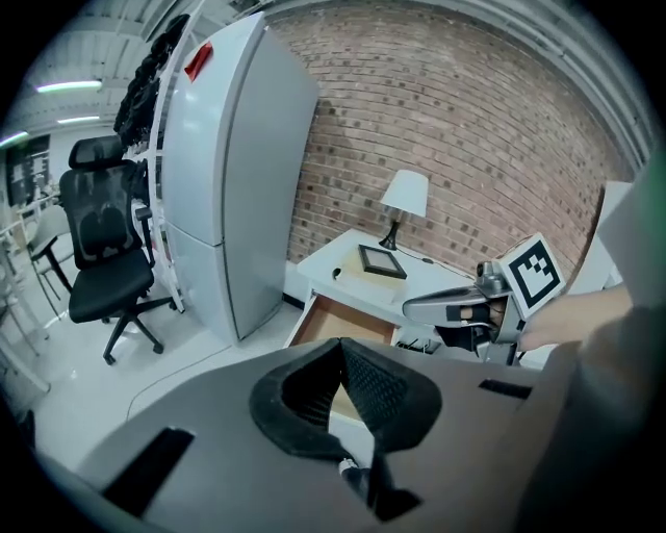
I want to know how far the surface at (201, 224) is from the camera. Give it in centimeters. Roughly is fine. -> 46
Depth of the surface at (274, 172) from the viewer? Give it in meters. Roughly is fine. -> 0.64
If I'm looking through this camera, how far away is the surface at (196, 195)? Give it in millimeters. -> 425
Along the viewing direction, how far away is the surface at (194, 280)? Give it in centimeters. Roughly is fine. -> 65
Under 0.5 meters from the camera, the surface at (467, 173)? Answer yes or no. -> no
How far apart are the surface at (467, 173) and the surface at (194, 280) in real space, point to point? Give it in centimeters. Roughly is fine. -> 154
